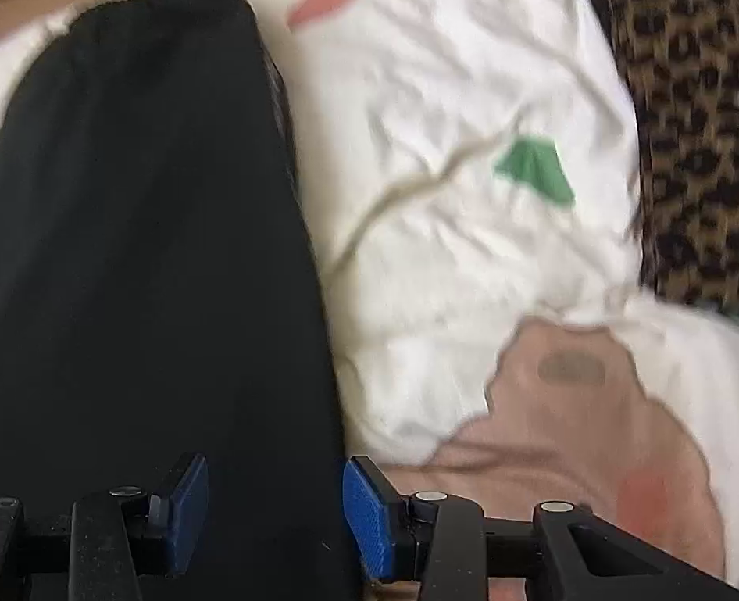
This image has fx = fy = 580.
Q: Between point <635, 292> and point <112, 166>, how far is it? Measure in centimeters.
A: Just about 33.0 cm.
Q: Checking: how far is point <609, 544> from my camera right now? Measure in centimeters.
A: Its depth is about 7.7 cm.
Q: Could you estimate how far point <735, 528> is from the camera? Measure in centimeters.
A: Estimated at 23.1 cm.
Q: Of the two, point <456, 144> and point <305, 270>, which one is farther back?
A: It would be point <456, 144>.
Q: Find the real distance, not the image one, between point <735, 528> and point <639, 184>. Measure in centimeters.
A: 19.5 cm or so.
